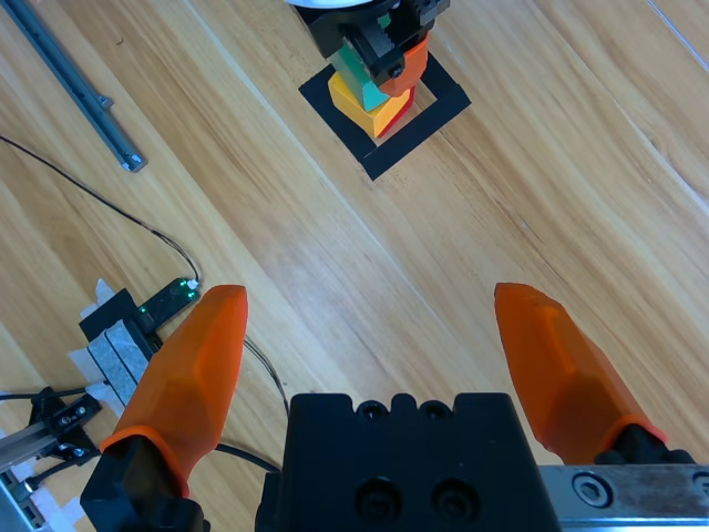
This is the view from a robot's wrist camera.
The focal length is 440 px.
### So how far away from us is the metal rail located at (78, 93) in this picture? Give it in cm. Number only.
37.0

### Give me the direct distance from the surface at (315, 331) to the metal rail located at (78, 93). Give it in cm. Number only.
28.9

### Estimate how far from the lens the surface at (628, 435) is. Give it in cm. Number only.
8.8

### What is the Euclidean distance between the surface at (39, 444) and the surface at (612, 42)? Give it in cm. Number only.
56.6

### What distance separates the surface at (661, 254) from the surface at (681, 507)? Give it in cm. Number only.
33.5

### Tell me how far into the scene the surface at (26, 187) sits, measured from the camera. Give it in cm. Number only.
39.1

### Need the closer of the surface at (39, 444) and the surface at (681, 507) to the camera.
surface at (681, 507)

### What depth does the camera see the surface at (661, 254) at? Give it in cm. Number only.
34.1

